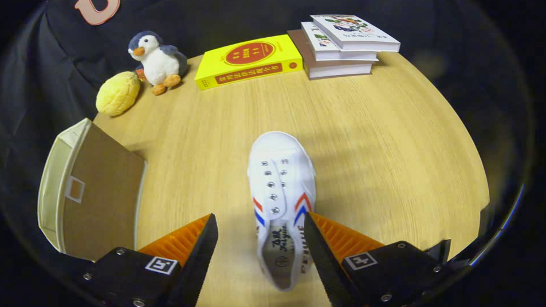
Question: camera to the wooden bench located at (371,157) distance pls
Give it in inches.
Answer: I'd estimate 10.4 in.

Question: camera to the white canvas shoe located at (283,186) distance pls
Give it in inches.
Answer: I'd estimate 8.3 in.

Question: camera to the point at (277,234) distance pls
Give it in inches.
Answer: I'd estimate 6.9 in.

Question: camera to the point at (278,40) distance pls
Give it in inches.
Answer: I'd estimate 17.0 in.

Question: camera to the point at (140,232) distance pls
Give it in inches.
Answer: I'd estimate 9.7 in.

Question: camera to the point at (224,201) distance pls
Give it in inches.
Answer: I'd estimate 10.4 in.

